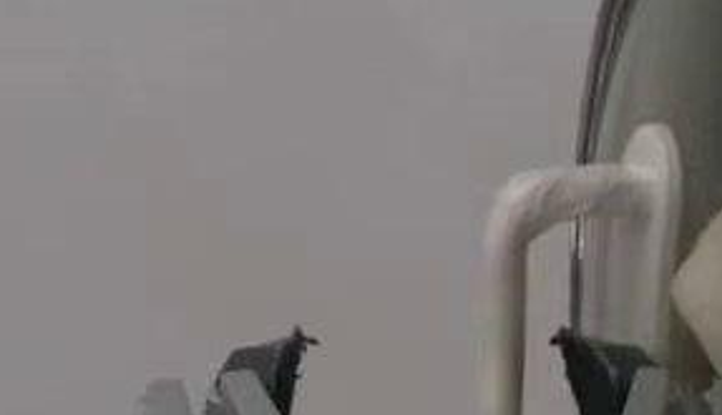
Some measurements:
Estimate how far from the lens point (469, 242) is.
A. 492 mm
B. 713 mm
A. 492 mm
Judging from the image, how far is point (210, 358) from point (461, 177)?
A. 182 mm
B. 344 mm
A. 182 mm
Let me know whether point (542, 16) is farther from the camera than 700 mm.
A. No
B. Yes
A. No
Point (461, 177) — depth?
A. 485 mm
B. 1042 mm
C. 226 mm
A. 485 mm
